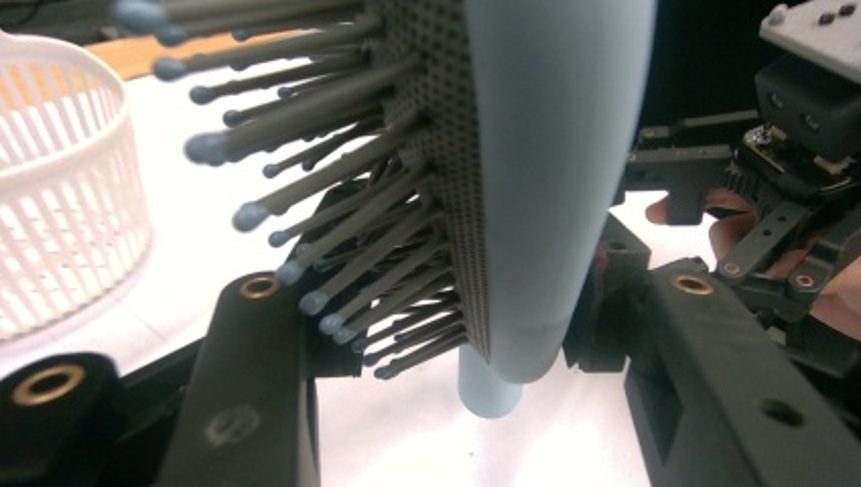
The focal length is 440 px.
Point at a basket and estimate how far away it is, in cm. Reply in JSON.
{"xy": [76, 228], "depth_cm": 19.2}
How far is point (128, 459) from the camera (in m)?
0.063
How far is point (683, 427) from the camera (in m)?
0.063
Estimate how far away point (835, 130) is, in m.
0.165
